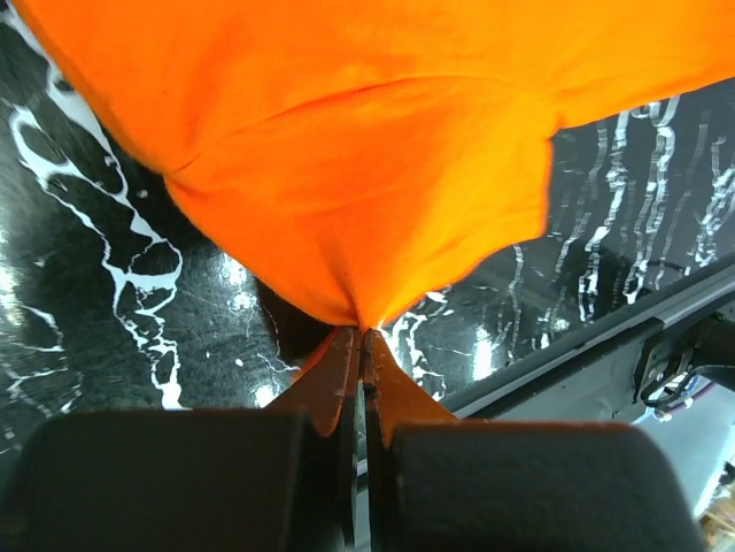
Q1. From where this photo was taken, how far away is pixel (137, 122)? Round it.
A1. around 0.14 metres

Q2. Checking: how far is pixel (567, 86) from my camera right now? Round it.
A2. around 0.23 metres

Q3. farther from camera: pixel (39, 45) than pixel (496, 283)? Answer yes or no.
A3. no

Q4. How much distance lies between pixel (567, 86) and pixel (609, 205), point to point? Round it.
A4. around 0.11 metres

